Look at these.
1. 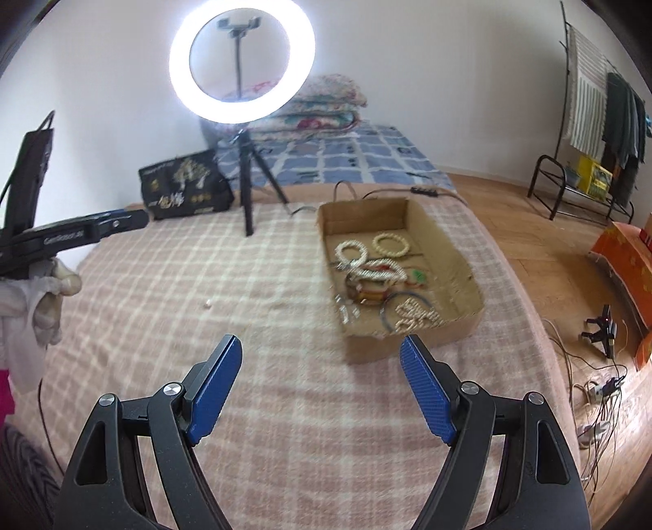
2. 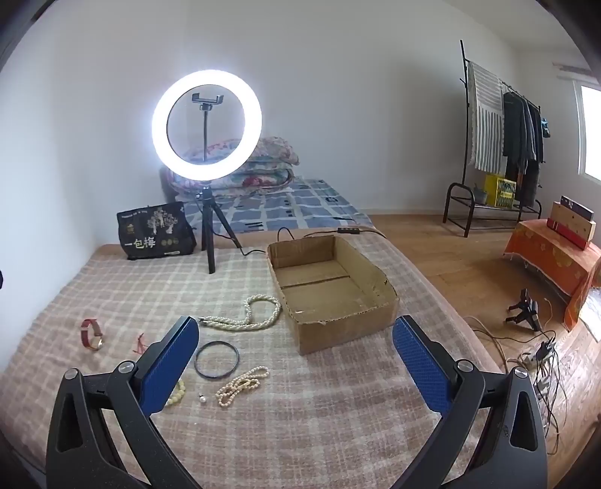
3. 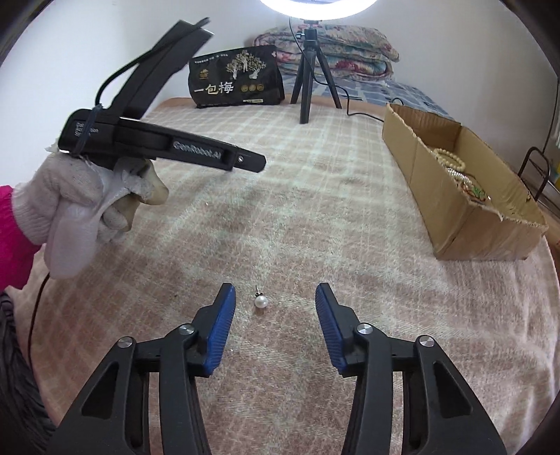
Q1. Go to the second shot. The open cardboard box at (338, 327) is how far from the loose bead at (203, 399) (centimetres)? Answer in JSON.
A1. {"result_cm": 20.3}

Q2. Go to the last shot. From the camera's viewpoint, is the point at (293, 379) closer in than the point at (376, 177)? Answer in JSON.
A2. {"result": true}

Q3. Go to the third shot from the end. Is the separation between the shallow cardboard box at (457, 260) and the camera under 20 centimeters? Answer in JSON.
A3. {"result": false}

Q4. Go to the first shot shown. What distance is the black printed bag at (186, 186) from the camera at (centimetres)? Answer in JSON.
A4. {"result_cm": 49.5}

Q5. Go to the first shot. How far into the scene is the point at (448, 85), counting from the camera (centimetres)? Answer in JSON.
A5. {"result_cm": 111.8}

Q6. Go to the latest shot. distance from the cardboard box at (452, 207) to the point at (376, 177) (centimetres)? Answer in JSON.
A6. {"result_cm": 11.1}

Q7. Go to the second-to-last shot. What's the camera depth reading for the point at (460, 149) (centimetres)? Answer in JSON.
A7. {"result_cm": 163.0}

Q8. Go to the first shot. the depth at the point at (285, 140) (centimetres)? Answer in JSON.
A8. {"result_cm": 106.3}

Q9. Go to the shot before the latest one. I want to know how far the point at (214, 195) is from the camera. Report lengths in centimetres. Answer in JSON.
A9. {"result_cm": 121.9}

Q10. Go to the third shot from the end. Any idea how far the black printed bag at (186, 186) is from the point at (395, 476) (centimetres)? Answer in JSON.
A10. {"result_cm": 63.1}

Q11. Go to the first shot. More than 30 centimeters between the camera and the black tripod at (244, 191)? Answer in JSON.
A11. {"result": true}

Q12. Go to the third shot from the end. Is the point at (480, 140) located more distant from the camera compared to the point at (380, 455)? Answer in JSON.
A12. {"result": true}

